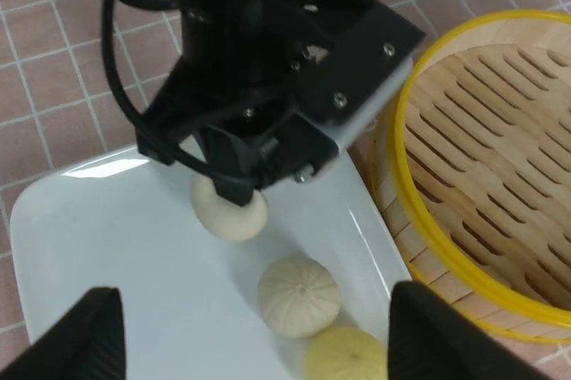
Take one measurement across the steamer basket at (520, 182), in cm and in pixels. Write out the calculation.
Physical span ~ 22.8 cm
Edge pixels: (521, 11), (521, 338)
Span in pixels = 338 - 11 = 327 px
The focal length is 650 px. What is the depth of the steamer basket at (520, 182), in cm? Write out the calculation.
Distance = focal length * physical span / span in pixels = 650 * 22.8 / 327 = 45.3 cm
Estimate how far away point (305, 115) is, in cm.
29.6
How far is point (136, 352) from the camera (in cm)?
41.8
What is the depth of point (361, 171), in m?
0.480
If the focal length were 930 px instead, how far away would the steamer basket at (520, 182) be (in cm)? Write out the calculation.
Distance = focal length * physical span / span in pixels = 930 * 22.8 / 327 = 64.8 cm
